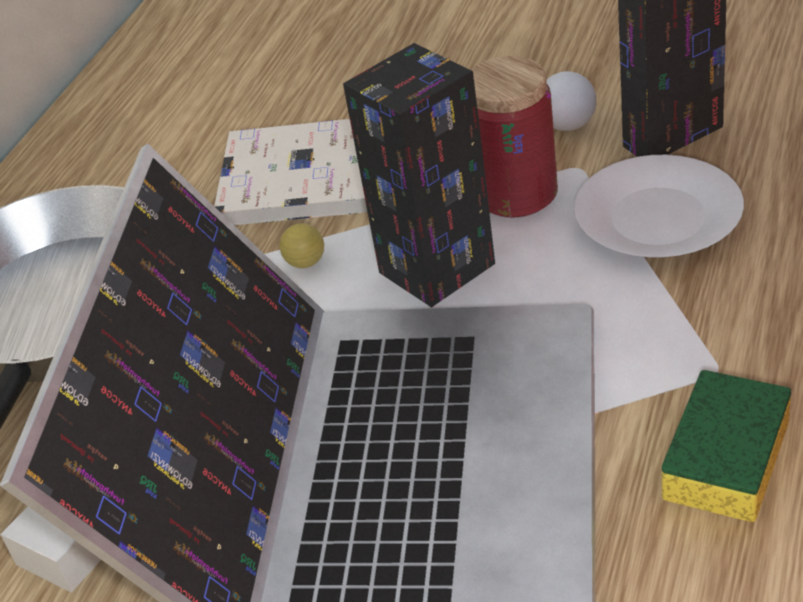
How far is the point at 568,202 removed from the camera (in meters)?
1.227

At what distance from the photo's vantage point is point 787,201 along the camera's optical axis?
118.8cm

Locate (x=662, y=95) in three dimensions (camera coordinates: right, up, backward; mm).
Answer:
(234, 184, -1215)

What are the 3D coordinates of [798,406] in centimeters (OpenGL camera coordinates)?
(29.6, -7.9, -100.7)

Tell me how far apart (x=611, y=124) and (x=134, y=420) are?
61.5cm

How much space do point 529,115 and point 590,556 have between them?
404 mm

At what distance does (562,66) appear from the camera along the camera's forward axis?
1400mm

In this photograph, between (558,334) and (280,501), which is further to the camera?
(558,334)

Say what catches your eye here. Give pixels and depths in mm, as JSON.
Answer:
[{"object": "book", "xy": [290, 173], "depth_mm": 1292}, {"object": "plate", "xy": [658, 206], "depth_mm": 1199}]

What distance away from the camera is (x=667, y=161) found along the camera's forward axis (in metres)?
1.228

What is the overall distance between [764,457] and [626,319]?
206 mm

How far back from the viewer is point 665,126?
4.065ft

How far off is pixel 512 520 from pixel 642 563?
94 millimetres

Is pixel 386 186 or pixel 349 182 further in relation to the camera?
pixel 349 182

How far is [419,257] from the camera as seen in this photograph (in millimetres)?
1113

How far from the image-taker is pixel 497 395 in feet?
3.414

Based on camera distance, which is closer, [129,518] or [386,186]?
[129,518]

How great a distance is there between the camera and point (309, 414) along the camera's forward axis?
105.2 cm
